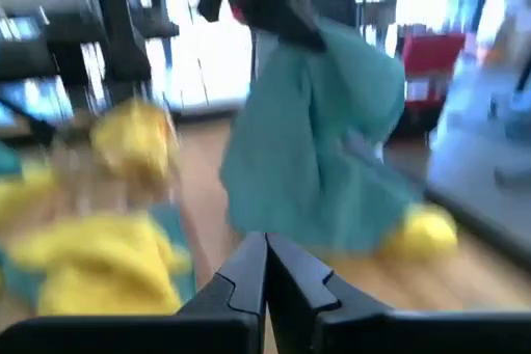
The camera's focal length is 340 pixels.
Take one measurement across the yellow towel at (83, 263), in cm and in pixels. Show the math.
Physical size ≈ 16.9 cm
Edges: (15, 264), (189, 262)
Apparent size = √((189 − 15)² + (264 − 262)²) = 174 px
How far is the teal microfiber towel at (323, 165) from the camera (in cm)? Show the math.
Physical size ≈ 22.7 cm
Edges: (306, 244), (353, 29)
Apparent size = √((353 − 306)² + (244 − 29)²) = 220 px
Distance from the camera = focal length × physical size ÷ apparent size = 340 × 22.7 ÷ 220 = 35.1 cm
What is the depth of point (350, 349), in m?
0.046
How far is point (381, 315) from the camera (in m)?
0.040
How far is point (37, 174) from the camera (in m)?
0.512
